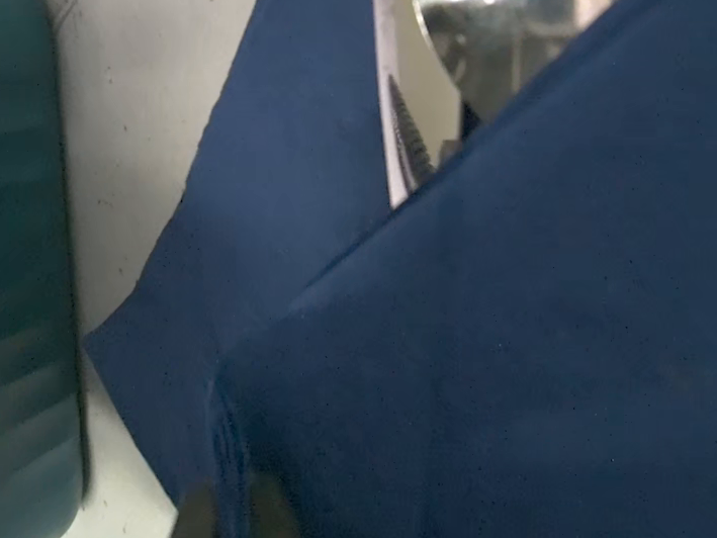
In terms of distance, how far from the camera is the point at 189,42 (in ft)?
0.513

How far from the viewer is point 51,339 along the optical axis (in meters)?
0.223

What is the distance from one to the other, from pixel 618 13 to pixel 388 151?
0.157 ft

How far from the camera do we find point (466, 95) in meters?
0.106

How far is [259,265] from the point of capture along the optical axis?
156 millimetres

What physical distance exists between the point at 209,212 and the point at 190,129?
2.2cm

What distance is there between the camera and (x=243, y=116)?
142mm

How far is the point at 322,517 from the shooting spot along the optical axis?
104 mm

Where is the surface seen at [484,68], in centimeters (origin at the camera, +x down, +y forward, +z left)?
(-2.8, 10.1, -1.8)

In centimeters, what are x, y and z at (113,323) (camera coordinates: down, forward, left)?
(1.5, 19.8, 7.3)

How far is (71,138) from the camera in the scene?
0.684ft

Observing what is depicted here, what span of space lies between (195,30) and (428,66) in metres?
0.069

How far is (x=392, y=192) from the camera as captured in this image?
12.5 cm

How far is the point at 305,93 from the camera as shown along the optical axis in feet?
0.428

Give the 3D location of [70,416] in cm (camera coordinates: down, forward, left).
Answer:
(4.9, 24.0, 10.3)
